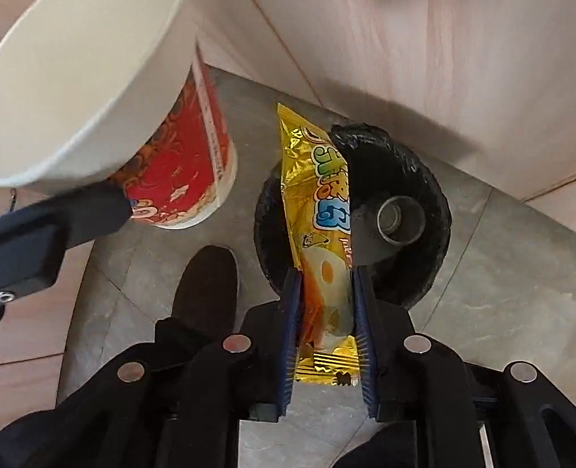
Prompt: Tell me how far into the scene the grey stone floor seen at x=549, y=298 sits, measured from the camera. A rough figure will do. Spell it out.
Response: forty-four centimetres

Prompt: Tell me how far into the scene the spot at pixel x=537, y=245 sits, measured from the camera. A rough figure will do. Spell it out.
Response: forty-five centimetres

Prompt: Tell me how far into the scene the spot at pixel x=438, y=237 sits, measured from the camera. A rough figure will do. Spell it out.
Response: thirty-four centimetres

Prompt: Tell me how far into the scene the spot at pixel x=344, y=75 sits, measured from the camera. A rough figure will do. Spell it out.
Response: thirty-four centimetres

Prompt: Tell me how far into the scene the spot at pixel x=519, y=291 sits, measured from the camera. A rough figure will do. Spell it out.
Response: forty-six centimetres

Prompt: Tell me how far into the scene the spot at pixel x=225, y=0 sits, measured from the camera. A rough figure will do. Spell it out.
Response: twenty-eight centimetres

